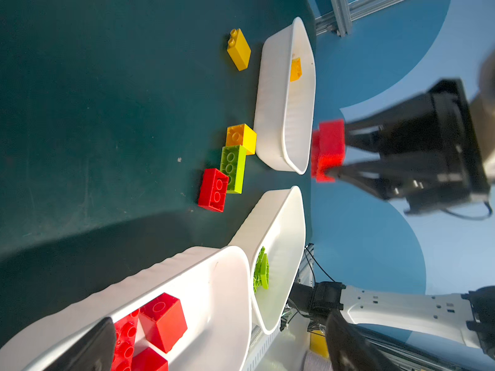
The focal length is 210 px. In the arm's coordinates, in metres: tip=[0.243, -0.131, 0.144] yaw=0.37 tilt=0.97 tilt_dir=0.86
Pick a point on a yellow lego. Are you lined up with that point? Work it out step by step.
Yellow lego: at (238, 49)
Where the gripper would land if lowered vertically: (90, 261)
Gap right in the image ≈ 0.195 m
Gap up in the image ≈ 0.245 m
Image right, in the arm's axes = (cos(yaw), sin(yaw)) = (cos(0.37), sin(0.37)) = (0.932, 0.362)
Image up, in the arm's axes = (-sin(yaw), cos(yaw)) = (-0.362, 0.932)
Move = gap right · image right + gap up · image up = 0.195 · (0.932, 0.362) + 0.245 · (-0.362, 0.932) = (0.093, 0.299) m
New position = tip + move = (0.243, -0.131) + (0.093, 0.299) = (0.336, 0.168) m
Length of the move = √(0.093² + 0.299²) = 0.313 m
Lined up (within 0.02 m)? 0.313 ≥ 0.02, so no
